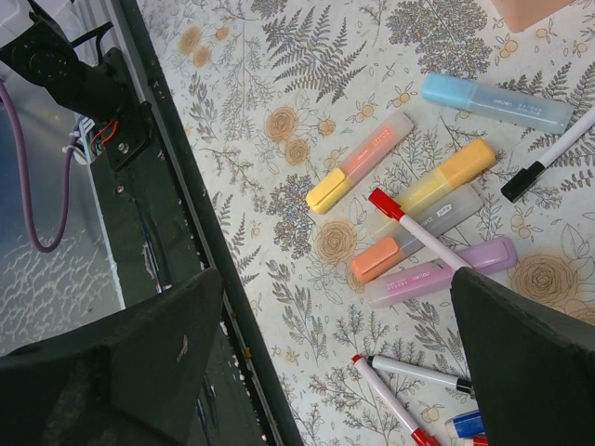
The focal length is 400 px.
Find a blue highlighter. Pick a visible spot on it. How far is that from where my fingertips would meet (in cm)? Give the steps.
Where the fingertips would meet: at (336, 277), depth ≈ 14.9 cm
Blue highlighter: at (522, 109), depth ≈ 30.4 cm
Forward = object depth - fingertip depth = 30.4 - 14.9 = 15.5 cm
Right of the fingertips ≈ 14.0 cm
Down from the fingertips ≈ -10.8 cm
Total distance = sqrt(forward^2 + right^2 + down^2) = sqrt(15.5^2 + 14.0^2 + (-10.8)^2) = 23.5 cm
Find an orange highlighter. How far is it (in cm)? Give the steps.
Location: (350, 172)
Edge pixels: (311, 208), (407, 117)
Size in pixels = sqrt((407 - 311)^2 + (208 - 117)^2) = 132 px
Real size ≈ 11.6 cm
Distance from the camera = focal length * real size / size in pixels = 400 * 11.6 / 132 = 35.2 cm
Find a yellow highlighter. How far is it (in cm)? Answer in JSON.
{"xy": [469, 162], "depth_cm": 31.1}
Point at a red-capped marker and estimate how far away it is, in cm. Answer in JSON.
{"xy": [376, 383], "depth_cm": 31.5}
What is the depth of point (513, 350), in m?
0.10
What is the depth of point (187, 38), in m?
0.53
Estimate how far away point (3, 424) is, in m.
0.06
